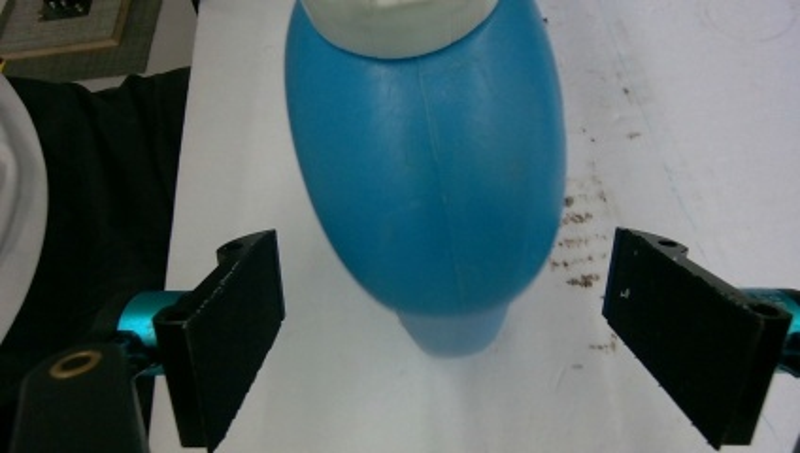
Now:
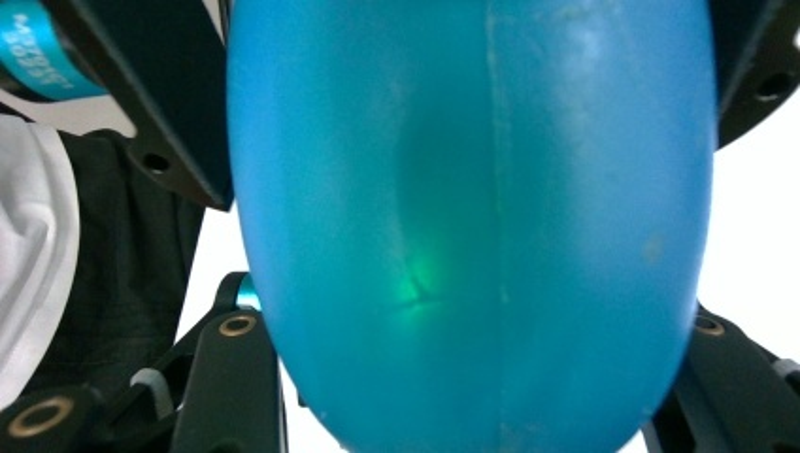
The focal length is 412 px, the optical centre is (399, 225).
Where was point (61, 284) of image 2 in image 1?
[31, 228]
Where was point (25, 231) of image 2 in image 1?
out of view
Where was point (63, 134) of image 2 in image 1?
[13, 81]
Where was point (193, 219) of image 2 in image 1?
[172, 152]
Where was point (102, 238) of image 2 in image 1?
[73, 180]
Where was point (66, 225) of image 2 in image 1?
[29, 166]
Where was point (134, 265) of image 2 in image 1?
[113, 202]
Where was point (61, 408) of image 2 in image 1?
on the gripper
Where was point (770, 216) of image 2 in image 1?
out of view
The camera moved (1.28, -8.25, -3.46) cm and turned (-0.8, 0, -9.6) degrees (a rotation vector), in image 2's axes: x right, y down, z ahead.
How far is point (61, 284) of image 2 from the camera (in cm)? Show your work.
Match in image 1: (31, 228)
Lens distortion: small
Without the rotation = (31, 228) rotated by (0.8, 0, 9.6) degrees = (36, 161)
Parallax in y = 161 - 284 = -123 px
Pixels from centre = 161 - 225 = -64 px
Depth = (focal length * move down - pixels from centre * move ahead) / parallax = (412 * (-8.25) - (-64) * (-3.46)) / (-123) = (-3399 - 221.44) / (-123) = -3620.44 / (-123) = 29.4 cm
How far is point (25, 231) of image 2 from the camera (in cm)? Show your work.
Match in image 1: out of view, so can't triangulate
Depth by eye ≈ 27.8 cm
